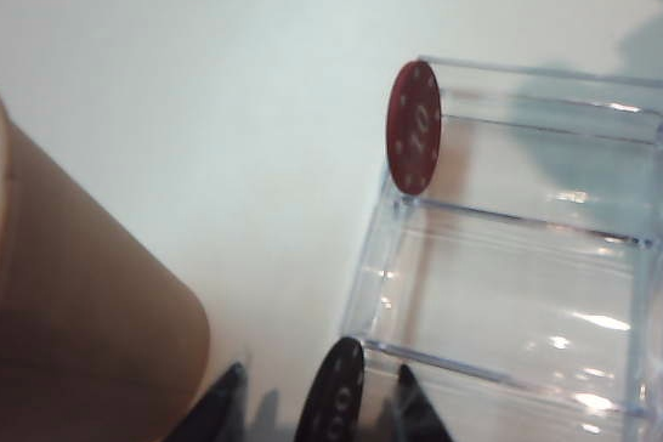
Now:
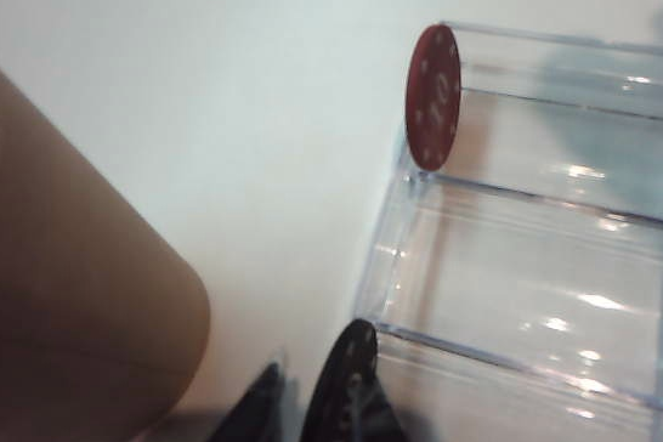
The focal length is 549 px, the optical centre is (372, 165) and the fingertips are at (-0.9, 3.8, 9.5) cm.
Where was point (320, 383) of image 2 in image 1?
[310, 398]
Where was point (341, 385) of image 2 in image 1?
[330, 399]
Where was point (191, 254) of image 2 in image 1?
[189, 275]
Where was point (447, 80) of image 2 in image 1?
[427, 111]
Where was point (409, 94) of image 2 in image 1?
[389, 126]
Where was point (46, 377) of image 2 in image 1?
[59, 398]
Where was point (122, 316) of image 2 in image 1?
[126, 340]
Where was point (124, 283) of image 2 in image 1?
[127, 309]
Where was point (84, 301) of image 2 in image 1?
[91, 329]
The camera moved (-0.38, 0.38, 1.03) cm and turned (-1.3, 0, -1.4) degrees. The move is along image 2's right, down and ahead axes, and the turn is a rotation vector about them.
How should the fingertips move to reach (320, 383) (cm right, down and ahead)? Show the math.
Match in image 1: (310, 398)
Lens distortion: small
With the camera's turn undone = (310, 398) rotated by (1.3, 0, 1.4) degrees = (305, 382)
Parallax in x = 305 - 320 = -15 px
Pixels from centre = 305 - 372 = -67 px
Depth = (focal length * move right - pixels from centre * move ahead) / parallax = (549 * (-0.38) - (-67) * 1.03) / (-15) = (-208.62 - (-69.01)) / (-15) = -139.61 / (-15) = 9.3 cm
Right of the camera = (x - centre x) * depth / focal length = (320 - 372) * 9.3 / 549 = -0.9 cm
Down from the camera = (y - centre y) * depth / focal length = (383 - 165) * 9.3 / 549 = 3.7 cm
Offset = (right, down, depth) - fingertips = (-0.9, 3.7, 9.3) - (-0.9, 3.8, 9.5) = (0.0, -0.1, -0.2) cm
Is that point where the fingertips would close? yes
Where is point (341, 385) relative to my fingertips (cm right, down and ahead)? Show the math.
Match in image 1: (330, 399)
Lens distortion: small
With the camera's turn undone = (330, 399) rotated by (1.3, 0, 1.4) degrees = (325, 383)
Parallax in x = 325 - 341 = -16 px
Pixels from centre = 325 - 372 = -47 px
Depth = (focal length * move right - pixels from centre * move ahead) / parallax = (549 * (-0.38) - (-47) * 1.03) / (-16) = (-208.62 - (-48.41)) / (-16) = -160.21 / (-16) = 10.0 cm
Right of the camera = (x - centre x) * depth / focal length = (341 - 372) * 10.0 / 549 = -0.6 cm
Down from the camera = (y - centre y) * depth / focal length = (385 - 165) * 10.0 / 549 = 4.0 cm
Offset = (right, down, depth) - fingertips = (-0.6, 4.0, 10.0) - (-0.9, 3.8, 9.5) = (0.3, 0.2, 0.5) cm
Is that point where the fingertips would close? yes
